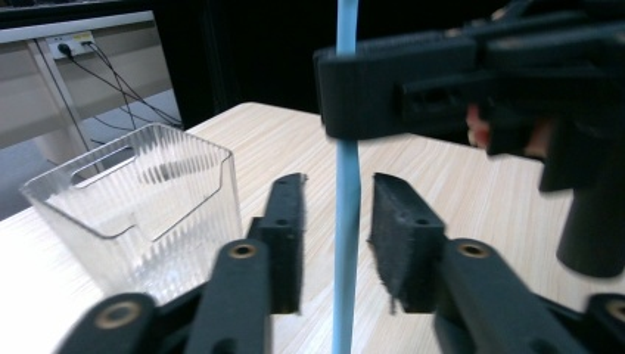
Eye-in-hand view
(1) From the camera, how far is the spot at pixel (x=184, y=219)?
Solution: About 0.218 m.
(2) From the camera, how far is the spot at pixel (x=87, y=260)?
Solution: About 0.220 m.
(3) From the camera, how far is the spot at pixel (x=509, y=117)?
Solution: About 0.085 m.
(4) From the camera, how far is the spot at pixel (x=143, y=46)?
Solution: About 1.366 m.
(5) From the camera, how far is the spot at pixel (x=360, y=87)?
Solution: About 0.084 m.
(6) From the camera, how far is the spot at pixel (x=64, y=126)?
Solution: About 1.278 m.
